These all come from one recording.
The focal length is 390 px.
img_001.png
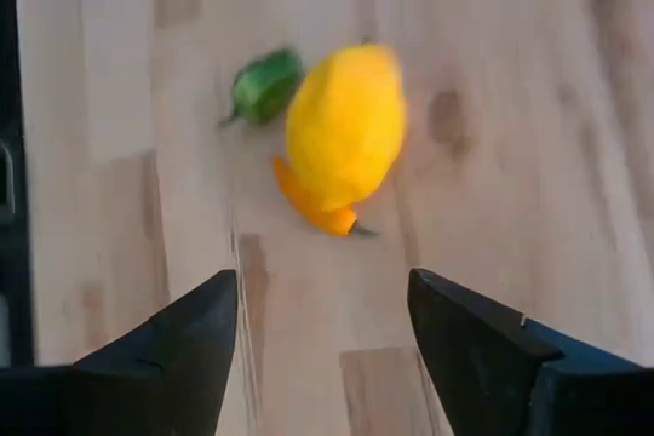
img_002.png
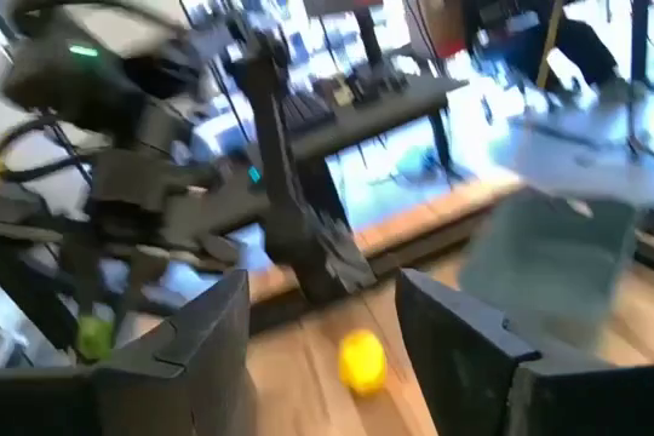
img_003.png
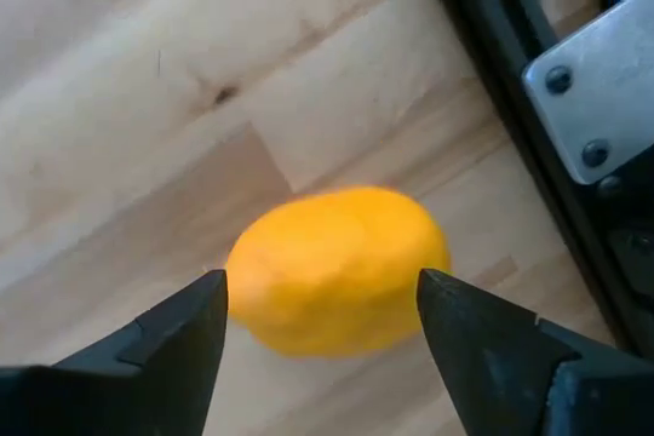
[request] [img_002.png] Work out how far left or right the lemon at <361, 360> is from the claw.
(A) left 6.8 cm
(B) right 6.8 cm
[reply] (B) right 6.8 cm
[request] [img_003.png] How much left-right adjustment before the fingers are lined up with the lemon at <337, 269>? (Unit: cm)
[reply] right 0.4 cm
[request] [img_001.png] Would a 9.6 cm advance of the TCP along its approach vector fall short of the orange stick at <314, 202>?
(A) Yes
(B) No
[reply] (B) No
